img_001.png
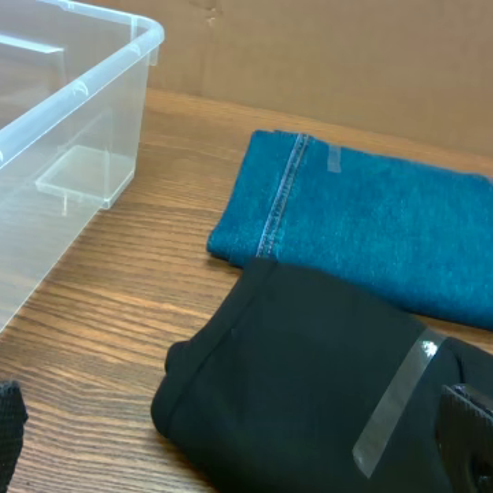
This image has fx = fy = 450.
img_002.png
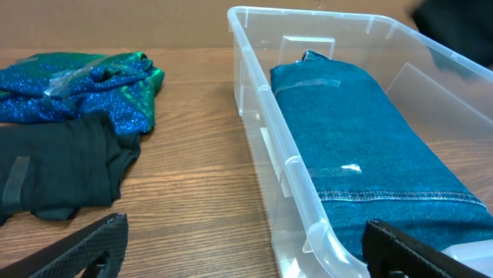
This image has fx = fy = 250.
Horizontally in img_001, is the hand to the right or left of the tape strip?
left
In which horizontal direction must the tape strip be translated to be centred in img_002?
right
